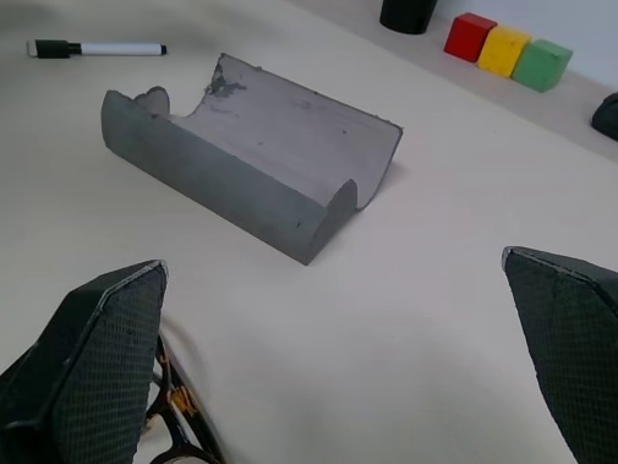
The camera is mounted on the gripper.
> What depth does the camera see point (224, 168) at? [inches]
9.7 inches
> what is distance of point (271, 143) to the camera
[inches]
12.7 inches
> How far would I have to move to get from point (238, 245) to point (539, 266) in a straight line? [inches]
6.8 inches
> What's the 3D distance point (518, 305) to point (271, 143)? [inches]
9.7 inches
